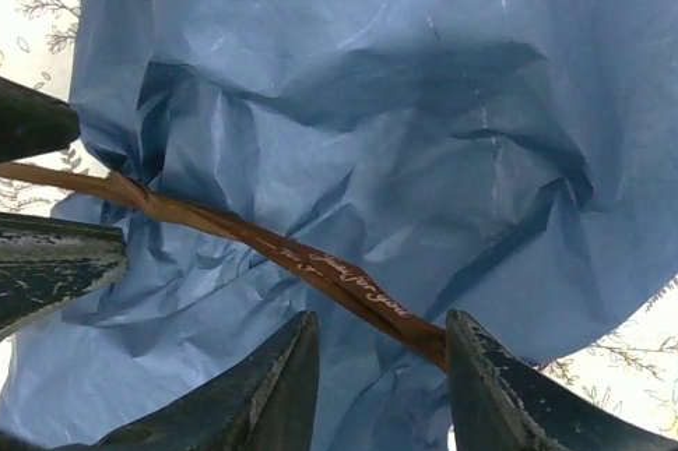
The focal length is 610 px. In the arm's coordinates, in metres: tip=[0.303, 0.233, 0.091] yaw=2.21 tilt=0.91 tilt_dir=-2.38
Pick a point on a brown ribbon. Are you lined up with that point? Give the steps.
Brown ribbon: at (332, 275)
Going straight down, the gripper lands at: (390, 320)
Error right in the picture ≈ -0.017 m
Error up in the picture ≈ 0.013 m
Picture right, in the arm's axes = (cos(yaw), sin(yaw)) = (cos(2.21), sin(2.21)) = (-0.597, 0.803)
Picture up, in the arm's axes = (-sin(yaw), cos(yaw)) = (-0.803, -0.597)
Move = error right × picture right + error up × picture up = -0.017 × (-0.597, 0.803) + 0.013 × (-0.803, -0.597) = (0.000, -0.021) m
Target = tip + move = (0.303, 0.233) + (0.000, -0.021) = (0.303, 0.212) m
Length of the move = √(0.000² + (-0.021)²) = 0.021 m
Lined up (within 0.02 m)? 0.021 ≥ 0.02, so no
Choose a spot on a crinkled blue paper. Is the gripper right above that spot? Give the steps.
Crinkled blue paper: at (495, 97)
Going straight down, the gripper lands at: (390, 320)
Error right in the picture ≈ 0.028 m
Error up in the picture ≈ 0.056 m
Picture right, in the arm's axes = (cos(yaw), sin(yaw)) = (cos(2.21), sin(2.21)) = (-0.597, 0.803)
Picture up, in the arm's axes = (-sin(yaw), cos(yaw)) = (-0.803, -0.597)
Move = error right × picture right + error up × picture up = 0.028 × (-0.597, 0.803) + 0.056 × (-0.803, -0.597) = (-0.062, -0.011) m
Target = tip + move = (0.303, 0.233) + (-0.062, -0.011) = (0.241, 0.222) m
Length of the move = √((-0.062)² + (-0.011)²) = 0.063 m
Lined up (within 0.02 m)? 0.063 ≥ 0.02, so no
